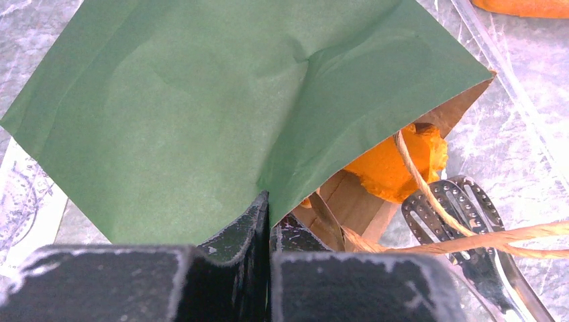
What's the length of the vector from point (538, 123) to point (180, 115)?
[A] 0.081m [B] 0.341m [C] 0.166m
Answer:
B
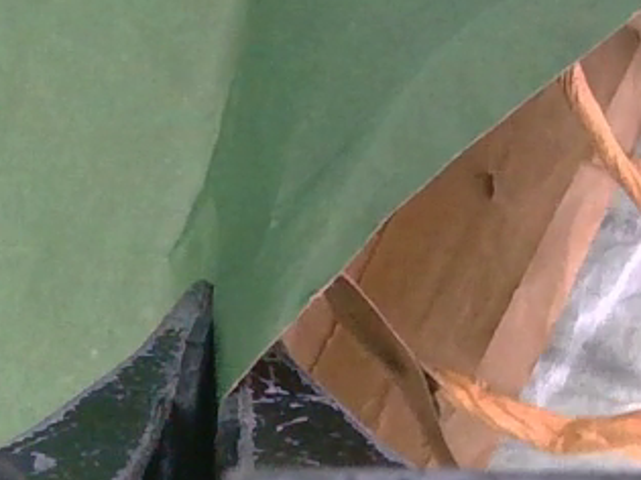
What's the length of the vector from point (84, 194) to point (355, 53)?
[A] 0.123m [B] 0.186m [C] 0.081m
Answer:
C
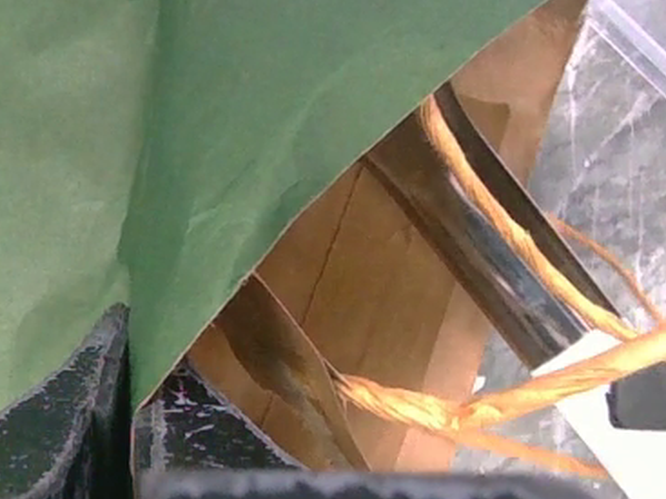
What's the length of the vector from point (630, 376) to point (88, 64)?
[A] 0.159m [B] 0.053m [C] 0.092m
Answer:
A
